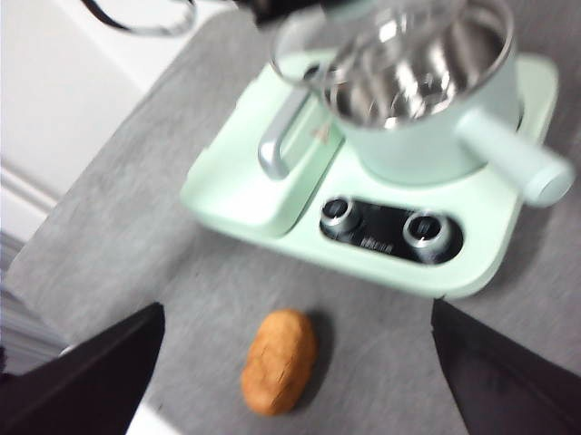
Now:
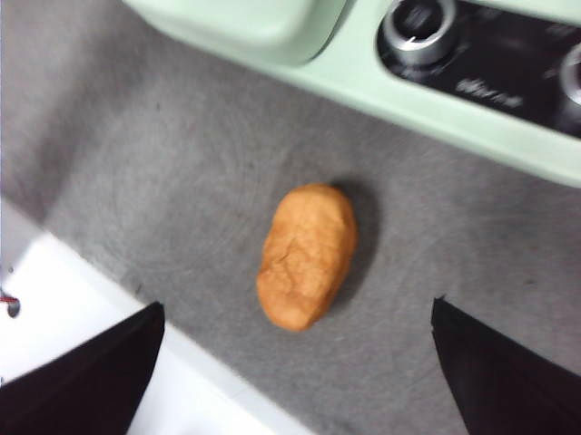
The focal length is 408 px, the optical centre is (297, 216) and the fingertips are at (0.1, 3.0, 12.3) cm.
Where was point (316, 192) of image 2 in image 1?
[284, 312]
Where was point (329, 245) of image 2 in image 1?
[290, 344]
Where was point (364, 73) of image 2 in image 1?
[314, 239]
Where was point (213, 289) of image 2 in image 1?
[215, 402]
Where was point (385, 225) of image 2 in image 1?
[336, 342]
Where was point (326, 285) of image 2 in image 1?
[287, 374]
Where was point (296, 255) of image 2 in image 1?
[268, 353]
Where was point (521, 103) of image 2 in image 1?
[393, 248]
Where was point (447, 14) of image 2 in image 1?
[348, 205]
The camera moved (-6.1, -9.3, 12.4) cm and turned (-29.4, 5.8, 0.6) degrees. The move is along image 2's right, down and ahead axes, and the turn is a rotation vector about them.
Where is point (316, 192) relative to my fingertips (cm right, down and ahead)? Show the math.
Same point in image 1: (284, 312)
Lens distortion: small
Without the rotation = (284, 312) rotated by (29.4, -5.8, -0.6) degrees = (241, 98)
Shift in y = 98 - 192 = -94 px
Pixels from centre = 98 - 216 = -118 px
Depth = (focal length · move down - pixels from centre · move ahead) / shift = (408 · (-9.3) - (-118) · 12.4) / (-94) = (-3794.4 - (-1463.2)) / (-94) = -2331.2 / (-94) = 24.8 cm
Right of the camera = (x - centre x) · depth / focal length = (316 - 297) · 24.8 / 408 = 1.2 cm
Down from the camera = (y - centre y) · depth / focal length = (192 - 216) · 24.8 / 408 = -1.5 cm
Offset = (right, down, depth) - fingertips = (1.2, -1.5, 24.8) - (0.1, 3.0, 12.3) = (1.1, -4.5, 12.5) cm
Between the fingers? no
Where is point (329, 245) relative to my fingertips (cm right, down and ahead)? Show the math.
Same point in image 1: (290, 344)
Lens distortion: small
Without the rotation = (290, 344) rotated by (29.4, -5.8, -0.6) degrees = (248, 130)
Shift in y = 130 - 245 = -115 px
Pixels from centre = 130 - 216 = -86 px
Depth = (focal length · move down - pixels from centre · move ahead) / shift = (408 · (-9.3) - (-86) · 12.4) / (-115) = (-3794.4 - (-1066.4)) / (-115) = -2728 / (-115) = 23.7 cm
Right of the camera = (x - centre x) · depth / focal length = (329 - 297) · 23.7 / 408 = 1.9 cm
Down from the camera = (y - centre y) · depth / focal length = (245 - 216) · 23.7 / 408 = 1.7 cm
Offset = (right, down, depth) - fingertips = (1.9, 1.7, 23.7) - (0.1, 3.0, 12.3) = (1.8, -1.3, 11.4) cm
Between the fingers? no
